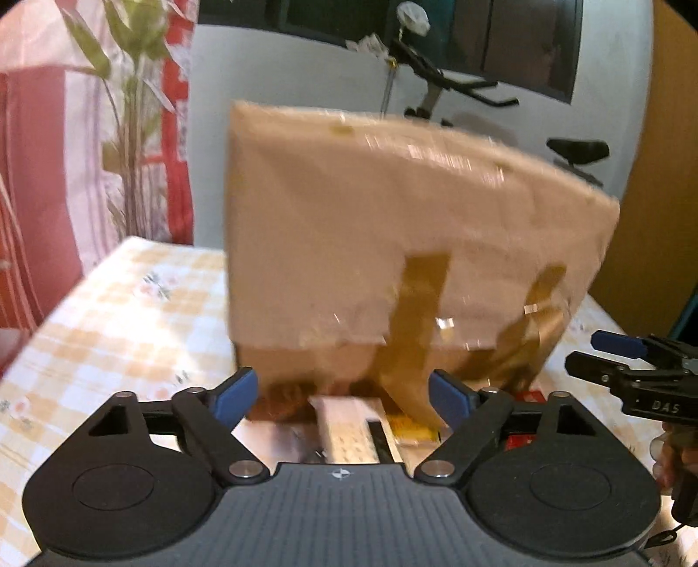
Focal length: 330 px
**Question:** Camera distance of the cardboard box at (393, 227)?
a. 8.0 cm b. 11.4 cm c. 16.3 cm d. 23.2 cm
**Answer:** c.

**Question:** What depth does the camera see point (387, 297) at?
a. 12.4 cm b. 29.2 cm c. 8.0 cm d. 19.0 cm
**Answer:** d.

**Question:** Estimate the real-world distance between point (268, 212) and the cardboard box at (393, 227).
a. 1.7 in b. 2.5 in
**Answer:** b.

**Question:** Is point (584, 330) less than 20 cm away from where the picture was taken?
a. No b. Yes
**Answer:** a.

